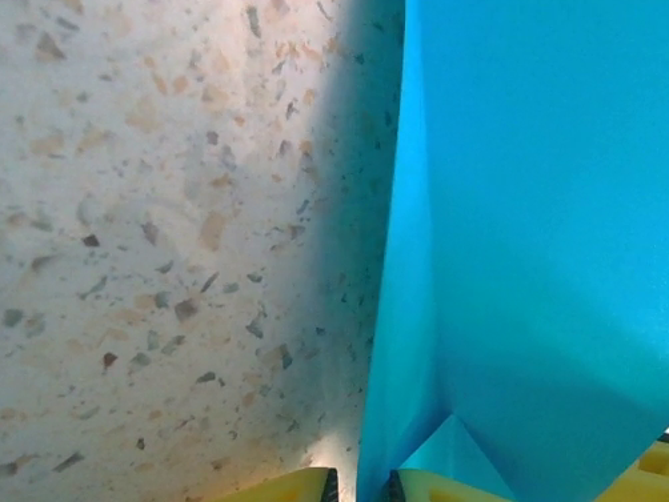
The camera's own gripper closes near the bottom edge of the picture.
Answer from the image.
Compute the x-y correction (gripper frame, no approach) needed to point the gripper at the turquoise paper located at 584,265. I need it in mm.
Right 39 mm, then up 37 mm.

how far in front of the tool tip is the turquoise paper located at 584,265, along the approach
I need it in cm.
1.8 cm.

